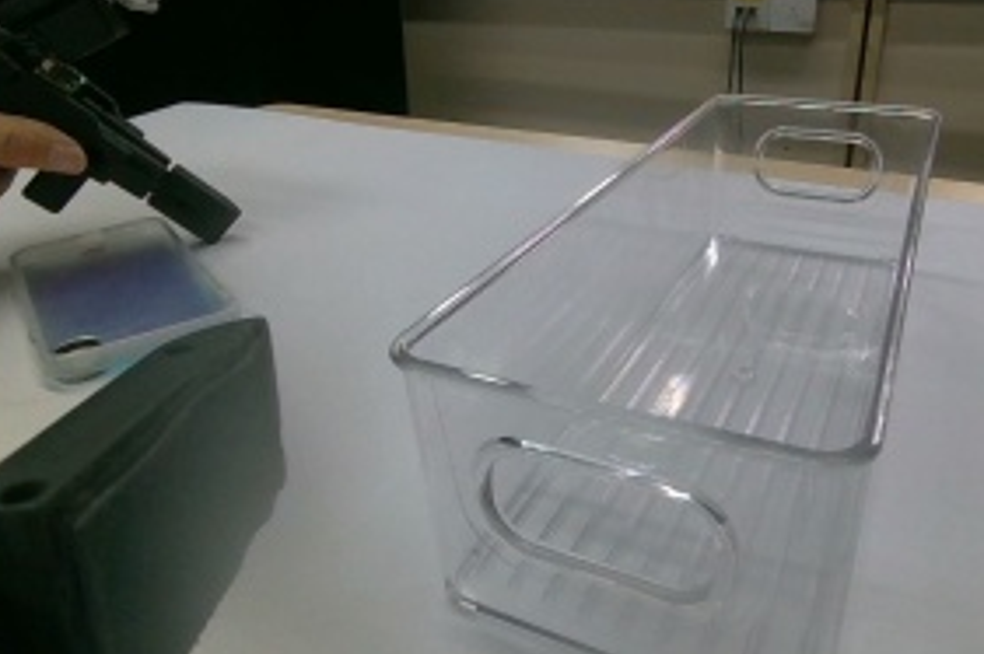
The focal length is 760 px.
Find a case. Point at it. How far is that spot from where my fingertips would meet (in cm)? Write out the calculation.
Where the fingertips would meet: at (636, 337), depth ~ 11.2 cm
Case: at (646, 372), depth ~ 28.3 cm
Ahead = object depth - fingertip depth = 28.3 - 11.2 = 17.1 cm
Right of the fingertips ~ 1.7 cm
Down from the fingertips ~ 2.3 cm
Straight-line distance = sqrt(ahead**2 + right**2 + down**2) = sqrt(17.1**2 + 1.7**2 + 2.3**2) = 17.3 cm
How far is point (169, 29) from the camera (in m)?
1.138
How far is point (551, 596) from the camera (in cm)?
18.3
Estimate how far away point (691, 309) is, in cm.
32.3
